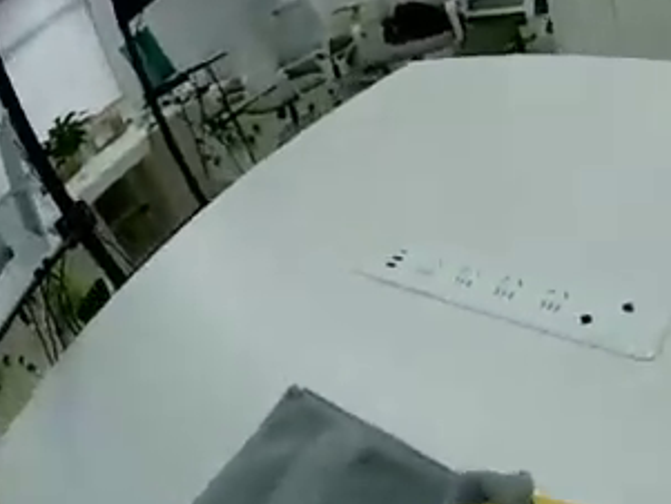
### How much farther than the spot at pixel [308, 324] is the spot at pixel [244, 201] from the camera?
Estimated 33.0 cm.

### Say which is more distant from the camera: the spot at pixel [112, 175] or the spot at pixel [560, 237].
The spot at pixel [112, 175] is the farther one.

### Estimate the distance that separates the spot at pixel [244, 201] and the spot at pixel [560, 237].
My estimate is 53.4 cm.

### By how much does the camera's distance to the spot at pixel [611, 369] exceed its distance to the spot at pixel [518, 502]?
17.1 cm.

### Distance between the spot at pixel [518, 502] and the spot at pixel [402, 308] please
They're about 31.5 cm apart.

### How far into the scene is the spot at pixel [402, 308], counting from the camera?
It's 41.1 cm away.

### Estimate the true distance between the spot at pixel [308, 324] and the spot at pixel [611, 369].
27.8 cm or so.

